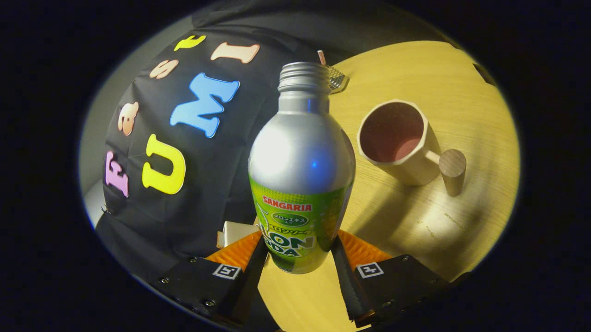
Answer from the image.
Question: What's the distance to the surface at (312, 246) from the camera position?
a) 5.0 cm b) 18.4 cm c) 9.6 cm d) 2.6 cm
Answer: c)

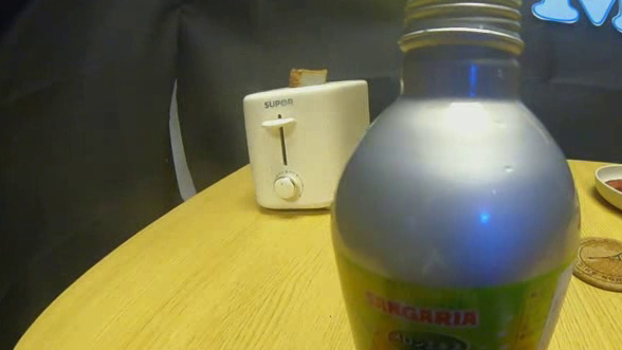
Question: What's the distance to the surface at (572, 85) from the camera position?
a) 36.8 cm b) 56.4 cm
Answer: b)

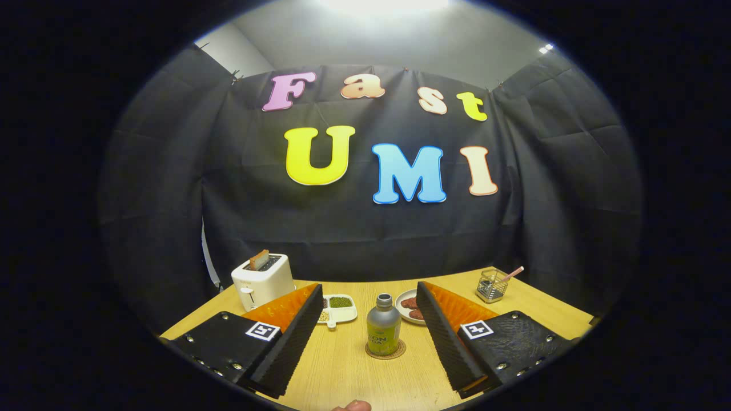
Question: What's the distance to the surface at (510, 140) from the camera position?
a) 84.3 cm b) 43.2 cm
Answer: a)

